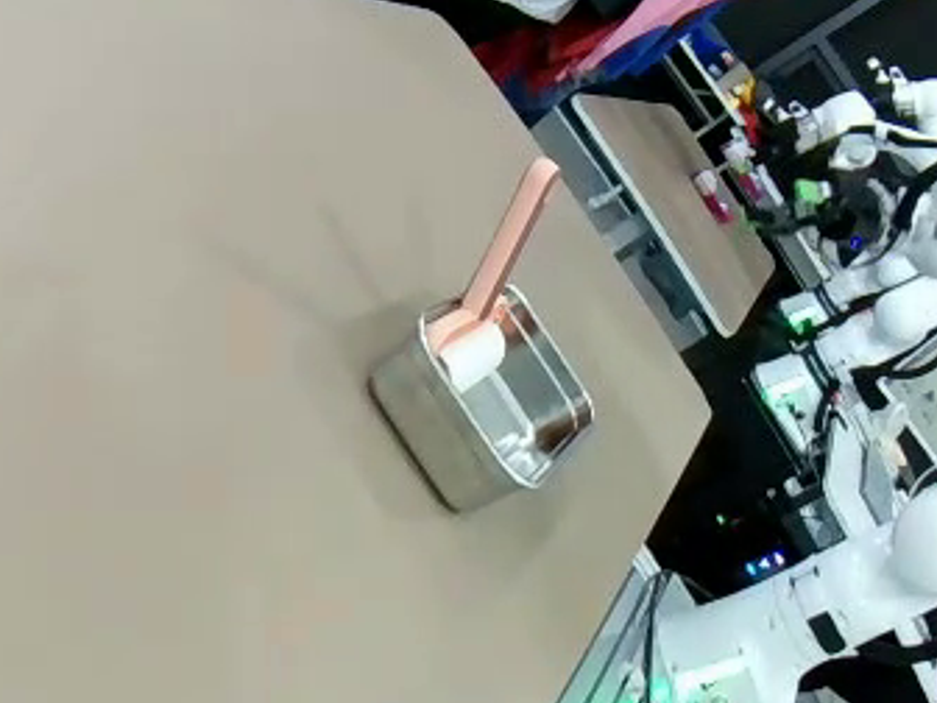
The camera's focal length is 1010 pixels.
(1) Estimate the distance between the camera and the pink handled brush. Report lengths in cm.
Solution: 64.6 centimetres
